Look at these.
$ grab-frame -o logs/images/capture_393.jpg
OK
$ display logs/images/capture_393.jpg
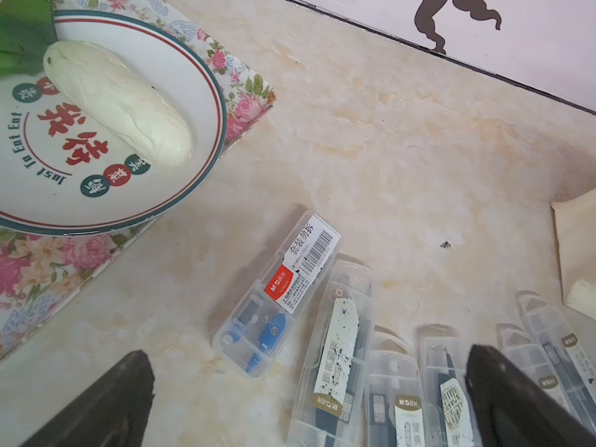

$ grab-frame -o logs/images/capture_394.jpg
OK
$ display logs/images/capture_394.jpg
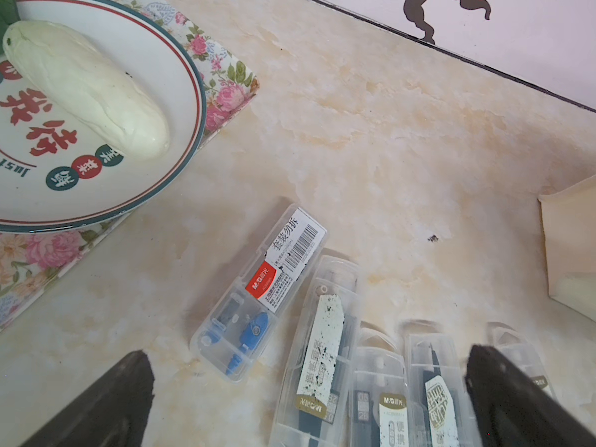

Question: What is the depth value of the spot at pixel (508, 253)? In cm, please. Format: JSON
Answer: {"value_cm": 35.9}

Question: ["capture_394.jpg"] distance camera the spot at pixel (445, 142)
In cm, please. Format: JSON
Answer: {"value_cm": 39.4}

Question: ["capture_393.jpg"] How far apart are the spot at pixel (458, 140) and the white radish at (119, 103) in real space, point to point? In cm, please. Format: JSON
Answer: {"value_cm": 37.5}

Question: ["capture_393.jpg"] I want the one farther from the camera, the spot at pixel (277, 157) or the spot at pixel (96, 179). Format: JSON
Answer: {"value": "spot at pixel (277, 157)"}

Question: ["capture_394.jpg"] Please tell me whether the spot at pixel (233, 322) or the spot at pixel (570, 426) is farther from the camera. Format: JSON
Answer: {"value": "spot at pixel (233, 322)"}

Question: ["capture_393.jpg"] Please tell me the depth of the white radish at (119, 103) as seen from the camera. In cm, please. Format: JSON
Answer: {"value_cm": 23.0}

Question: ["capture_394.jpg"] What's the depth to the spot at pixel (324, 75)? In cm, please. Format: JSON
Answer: {"value_cm": 36.8}

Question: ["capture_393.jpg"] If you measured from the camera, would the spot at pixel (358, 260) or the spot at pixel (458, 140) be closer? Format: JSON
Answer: {"value": "spot at pixel (358, 260)"}

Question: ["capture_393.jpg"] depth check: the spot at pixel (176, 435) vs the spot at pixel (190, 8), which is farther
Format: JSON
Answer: {"value": "spot at pixel (190, 8)"}

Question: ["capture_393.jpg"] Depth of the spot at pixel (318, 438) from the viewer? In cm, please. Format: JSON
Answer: {"value_cm": 23.1}

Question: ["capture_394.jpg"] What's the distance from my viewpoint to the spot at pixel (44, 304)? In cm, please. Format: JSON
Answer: {"value_cm": 21.4}

